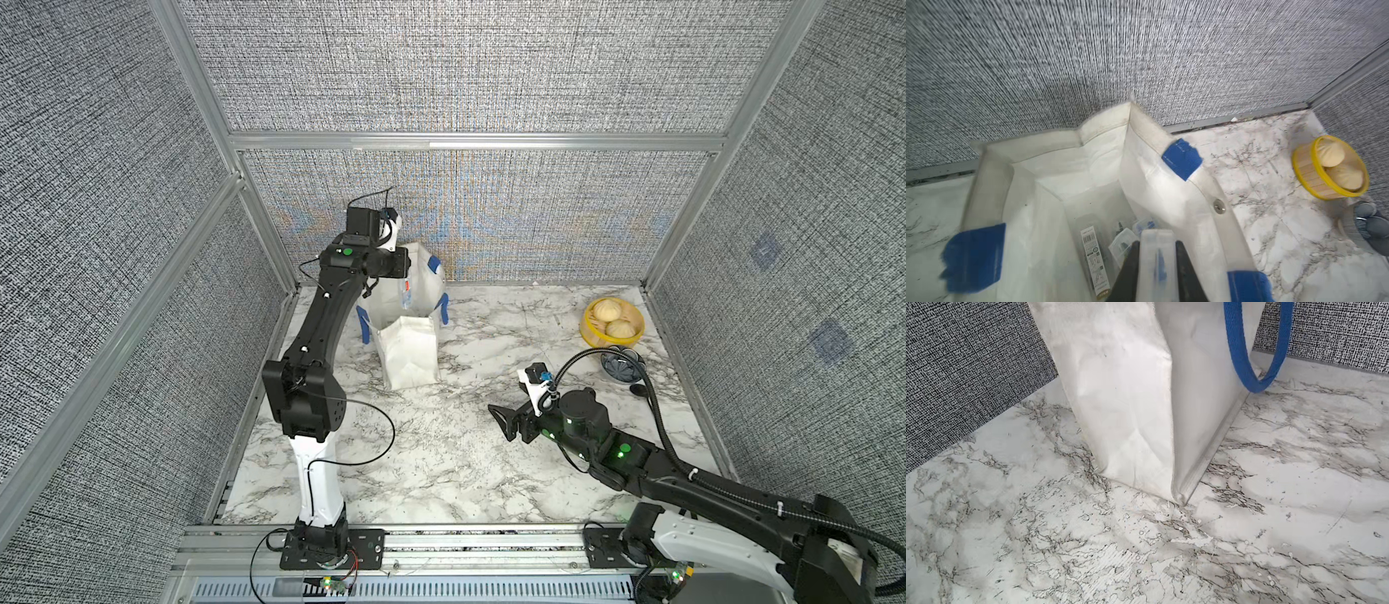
[request] Find which of the spot at pixel 1168,345 and the bag near 1128,368 lies farther from the camera.
[reply] the bag near 1128,368
[request] Is the camera closer to the spot at pixel 1283,527 than to the spot at pixel 1226,398?
[reply] yes
[request] Give the depth of the spot at pixel 1373,356 relative to the camera.
[reply] around 0.456 metres
[request] In this picture, how far from the camera is the spot at pixel 1287,436?
[reply] around 0.397 metres
[request] is the camera less than 0.1 metres away from the spot at pixel 1172,321
[reply] no
[request] please estimate depth for the spot at pixel 1160,341
[reply] around 0.251 metres
[request] What is the Euclidean distance between the spot at pixel 1283,527 and the bag near 1128,368?
[reply] around 0.230 metres
